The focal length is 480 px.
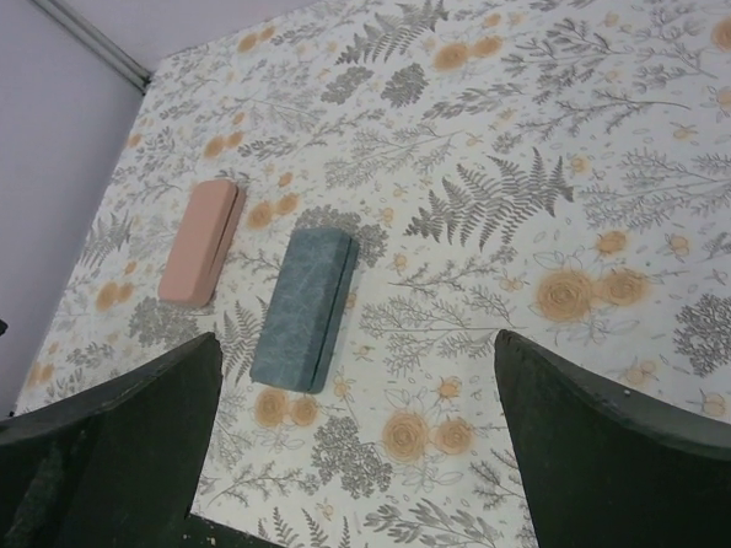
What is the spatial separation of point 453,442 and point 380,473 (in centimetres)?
6.8

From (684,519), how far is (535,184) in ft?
1.320

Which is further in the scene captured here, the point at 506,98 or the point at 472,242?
the point at 506,98

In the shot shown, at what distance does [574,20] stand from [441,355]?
1.188 feet

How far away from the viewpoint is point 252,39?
0.775 meters

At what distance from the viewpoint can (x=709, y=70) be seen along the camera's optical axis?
398mm

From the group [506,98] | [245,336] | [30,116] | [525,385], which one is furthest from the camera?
[30,116]

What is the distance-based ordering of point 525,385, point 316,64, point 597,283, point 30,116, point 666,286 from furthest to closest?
point 30,116 > point 316,64 > point 597,283 > point 666,286 > point 525,385

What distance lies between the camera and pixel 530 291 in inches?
15.60

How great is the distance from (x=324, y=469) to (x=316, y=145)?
37.6 centimetres

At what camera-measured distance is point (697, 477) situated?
6.0cm

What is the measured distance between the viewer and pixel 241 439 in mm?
475

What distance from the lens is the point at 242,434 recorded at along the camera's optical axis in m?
0.476

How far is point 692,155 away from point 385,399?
12.46 inches

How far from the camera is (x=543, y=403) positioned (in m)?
0.111

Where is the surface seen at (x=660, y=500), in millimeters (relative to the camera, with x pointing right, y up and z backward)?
(42, -32, -67)

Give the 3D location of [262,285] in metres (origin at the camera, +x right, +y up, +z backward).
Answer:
(-0.117, -0.013, -0.544)

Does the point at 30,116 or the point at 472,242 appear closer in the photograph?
the point at 472,242

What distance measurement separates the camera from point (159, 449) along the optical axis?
102mm

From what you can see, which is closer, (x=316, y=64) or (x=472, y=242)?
(x=472, y=242)

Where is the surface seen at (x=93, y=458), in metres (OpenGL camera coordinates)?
(-0.045, -0.031, -0.078)

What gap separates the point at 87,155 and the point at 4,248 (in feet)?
0.723

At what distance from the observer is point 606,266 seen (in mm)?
376
